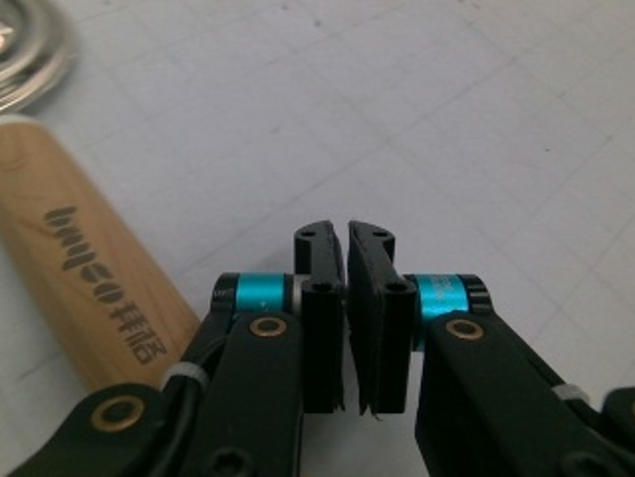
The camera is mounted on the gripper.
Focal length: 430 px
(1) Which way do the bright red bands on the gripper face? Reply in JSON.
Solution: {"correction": "The bright bands on the gripper are blue, not red.", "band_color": "blue", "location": "one on each side of the gripper, beside the black fingertips"}
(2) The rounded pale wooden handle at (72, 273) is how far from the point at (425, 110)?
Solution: 4.9 in
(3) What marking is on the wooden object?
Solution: It has dark printed lettering along its length, including some Chinese characters.
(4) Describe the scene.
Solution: A black two-fingered gripper with blue accents reaches in from the bottom over a pale surface marked with faint lines. To its left lies a wooden handle-like piece with dark printed lettering, and part of a shiny, round metal object shows in the top left corner.
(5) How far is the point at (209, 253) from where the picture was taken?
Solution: 4.4 in
